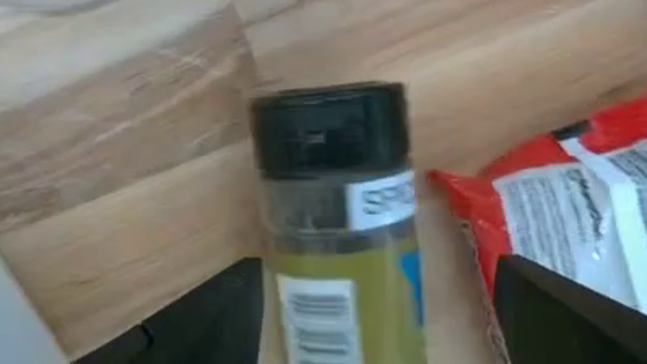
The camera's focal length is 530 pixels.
Measure the straight-line distance from the spot at (166,173) to the spice jar at pixel (340,273). I need it in centimetres. Round it.
Answer: Approximately 7 cm.
Let me know the depth of the spot at (366,111). I need it in centimetres. Round it.
Answer: Approximately 13 cm.
What's the z-distance of the spot at (171,143) from the camera, in centimetres? Round it.
Answer: Approximately 17 cm.
I wonder if the spot at (5,231) is further away from the camera than the spice jar at pixel (340,273).
Answer: Yes.
How far is the spot at (171,143) located from the spot at (114,231), in centimetres? Round it.
Answer: Approximately 3 cm.
Tell me the distance between the spot at (5,231) and the spot at (366,111). I need it in centimetres. Round it.
Answer: Approximately 12 cm.
What's the distance to the spot at (114,231) from the camera position, in centimetres? Round it.
Answer: Approximately 17 cm.
